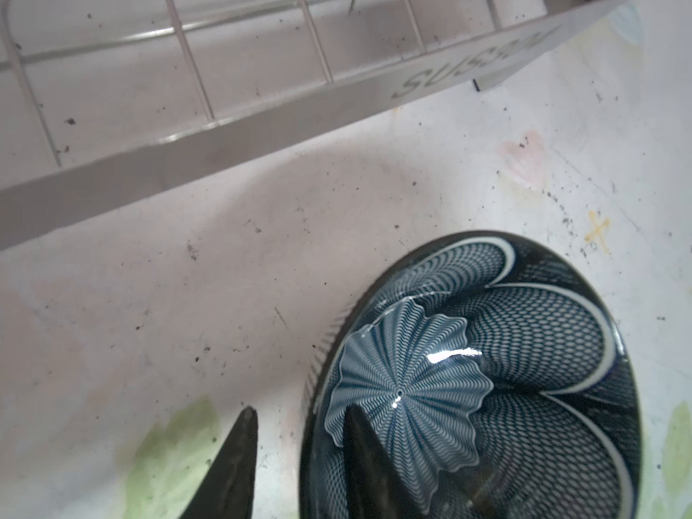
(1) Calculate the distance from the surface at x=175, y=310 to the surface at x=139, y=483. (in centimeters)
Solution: The 3D distance between the surface at x=175, y=310 and the surface at x=139, y=483 comes to 5.7 cm.
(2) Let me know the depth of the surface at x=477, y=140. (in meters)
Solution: The surface at x=477, y=140 is at a depth of 0.177 m.
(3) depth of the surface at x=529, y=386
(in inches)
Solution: The surface at x=529, y=386 lies at roughly 5.3 in from the camera.
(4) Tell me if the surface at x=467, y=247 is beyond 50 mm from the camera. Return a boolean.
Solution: True
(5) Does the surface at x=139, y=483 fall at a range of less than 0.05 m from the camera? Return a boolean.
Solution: False
